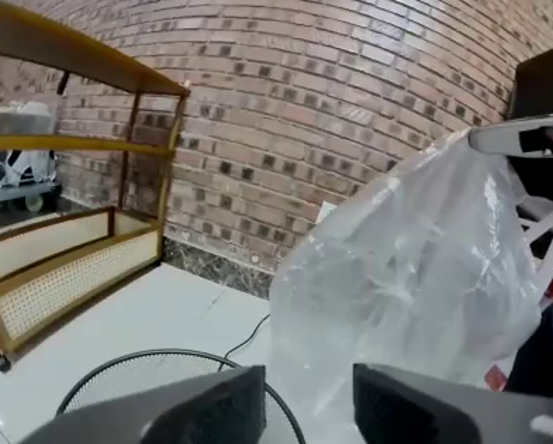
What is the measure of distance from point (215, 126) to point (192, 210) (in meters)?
0.321

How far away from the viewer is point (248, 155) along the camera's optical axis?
2.451ft

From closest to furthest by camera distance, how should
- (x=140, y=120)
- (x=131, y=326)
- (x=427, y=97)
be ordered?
1. (x=131, y=326)
2. (x=427, y=97)
3. (x=140, y=120)

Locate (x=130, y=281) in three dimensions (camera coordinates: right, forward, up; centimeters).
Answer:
(-51.8, 66.8, -18.5)

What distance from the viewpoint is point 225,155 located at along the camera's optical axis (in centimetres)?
76.2

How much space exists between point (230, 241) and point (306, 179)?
0.361 m

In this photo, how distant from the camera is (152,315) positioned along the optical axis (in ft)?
1.850

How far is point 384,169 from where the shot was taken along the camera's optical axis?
0.662 meters

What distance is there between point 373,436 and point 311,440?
1.439 feet

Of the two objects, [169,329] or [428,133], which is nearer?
[169,329]

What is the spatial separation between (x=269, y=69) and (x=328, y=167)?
1.297 ft

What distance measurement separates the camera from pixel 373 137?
655 mm

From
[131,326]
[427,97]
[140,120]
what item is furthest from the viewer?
[140,120]

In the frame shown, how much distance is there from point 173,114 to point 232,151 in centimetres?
29.1

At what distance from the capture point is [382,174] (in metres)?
0.665

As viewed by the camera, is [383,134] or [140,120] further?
[140,120]

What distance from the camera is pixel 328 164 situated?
69.9cm

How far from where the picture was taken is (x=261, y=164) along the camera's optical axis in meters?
0.743

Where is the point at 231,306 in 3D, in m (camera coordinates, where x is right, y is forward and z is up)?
(-0.165, 0.707, -0.291)

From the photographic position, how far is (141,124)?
2.656 feet

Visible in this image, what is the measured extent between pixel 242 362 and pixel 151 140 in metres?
0.871

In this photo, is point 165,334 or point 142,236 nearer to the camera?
point 165,334

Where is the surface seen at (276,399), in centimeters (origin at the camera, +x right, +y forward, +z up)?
(-0.6, 17.4, -18.2)
